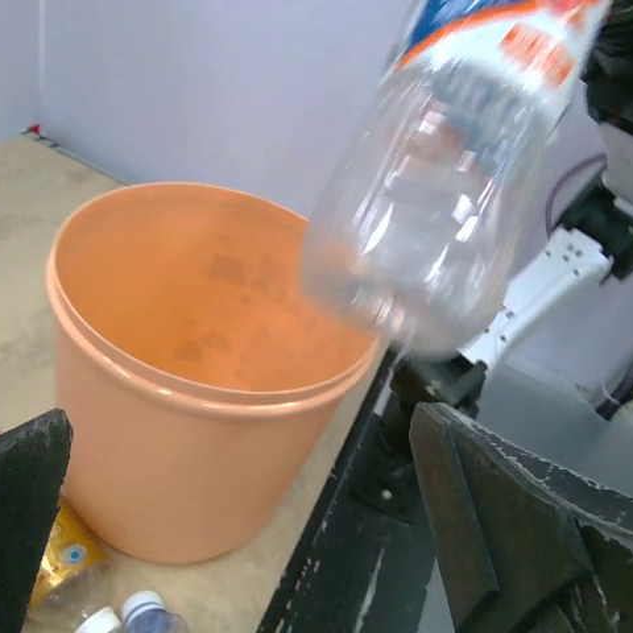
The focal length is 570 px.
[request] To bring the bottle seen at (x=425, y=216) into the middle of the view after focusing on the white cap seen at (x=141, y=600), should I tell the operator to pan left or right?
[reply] right
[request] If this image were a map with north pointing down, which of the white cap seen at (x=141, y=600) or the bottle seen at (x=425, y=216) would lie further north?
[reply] the white cap
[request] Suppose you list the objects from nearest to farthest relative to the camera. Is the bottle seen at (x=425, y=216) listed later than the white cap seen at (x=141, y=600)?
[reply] no
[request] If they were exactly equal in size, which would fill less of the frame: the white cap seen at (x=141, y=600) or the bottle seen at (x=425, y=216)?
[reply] the white cap
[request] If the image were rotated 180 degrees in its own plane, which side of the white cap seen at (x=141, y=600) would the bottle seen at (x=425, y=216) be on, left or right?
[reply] left
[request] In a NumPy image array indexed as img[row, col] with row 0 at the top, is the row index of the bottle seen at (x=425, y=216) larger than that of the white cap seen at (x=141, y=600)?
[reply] no
